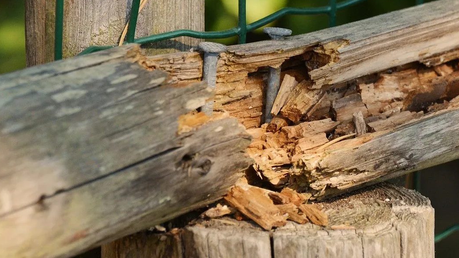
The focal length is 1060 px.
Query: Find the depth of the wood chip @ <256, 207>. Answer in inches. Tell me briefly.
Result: Its depth is about 22 in.
